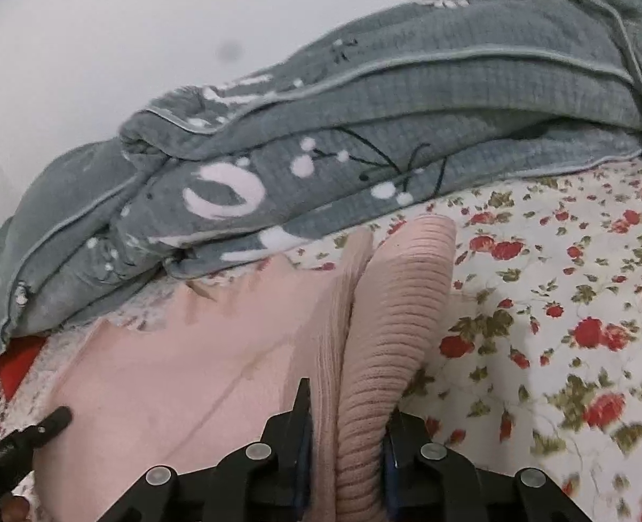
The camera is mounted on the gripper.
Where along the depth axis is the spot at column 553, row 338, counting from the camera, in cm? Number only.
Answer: 14
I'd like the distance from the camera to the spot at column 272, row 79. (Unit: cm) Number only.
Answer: 40
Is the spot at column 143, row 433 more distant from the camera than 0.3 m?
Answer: No.
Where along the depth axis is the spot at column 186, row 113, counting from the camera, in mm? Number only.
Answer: 396
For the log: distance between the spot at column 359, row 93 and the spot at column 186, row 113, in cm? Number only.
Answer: 26
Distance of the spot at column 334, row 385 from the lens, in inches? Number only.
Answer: 4
